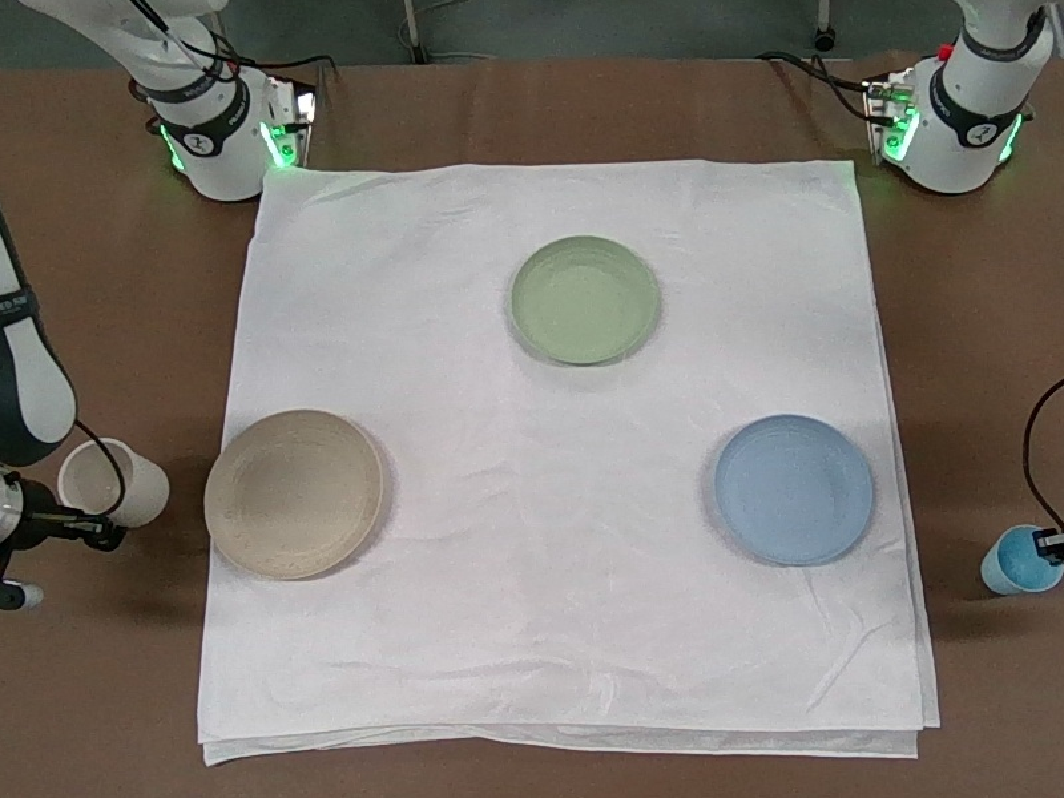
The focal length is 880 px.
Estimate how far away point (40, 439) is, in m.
0.741
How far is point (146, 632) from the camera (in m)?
1.075
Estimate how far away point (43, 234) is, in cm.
128.5
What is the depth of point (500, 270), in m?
1.224
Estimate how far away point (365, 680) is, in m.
1.036
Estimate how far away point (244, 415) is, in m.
1.155
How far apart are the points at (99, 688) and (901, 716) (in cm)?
94.8
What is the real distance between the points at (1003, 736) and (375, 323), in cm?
94.1
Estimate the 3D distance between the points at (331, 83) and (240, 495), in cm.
67.9
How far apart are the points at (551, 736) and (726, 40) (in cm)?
210.2
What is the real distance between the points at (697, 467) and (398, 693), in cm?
46.2
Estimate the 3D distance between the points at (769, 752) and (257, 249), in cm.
95.9
